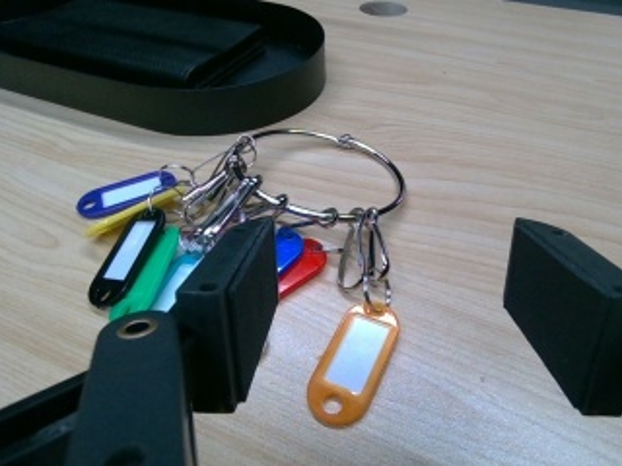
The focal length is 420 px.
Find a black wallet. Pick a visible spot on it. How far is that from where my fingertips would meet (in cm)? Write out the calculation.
Where the fingertips would meet: at (390, 257), depth: about 11.2 cm
Black wallet: at (121, 41), depth: about 30.2 cm
Forward = object depth - fingertip depth = 30.2 - 11.2 = 19.0 cm
Right of the fingertips: about -17.9 cm
Down from the fingertips: about -14.5 cm
Straight-line distance = sqrt(forward^2 + right^2 + down^2) = sqrt(19.0^2 + (-17.9)^2 + (-14.5)^2) = 29.9 cm
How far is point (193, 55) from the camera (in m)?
0.286
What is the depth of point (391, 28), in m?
0.395
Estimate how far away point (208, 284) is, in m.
0.071
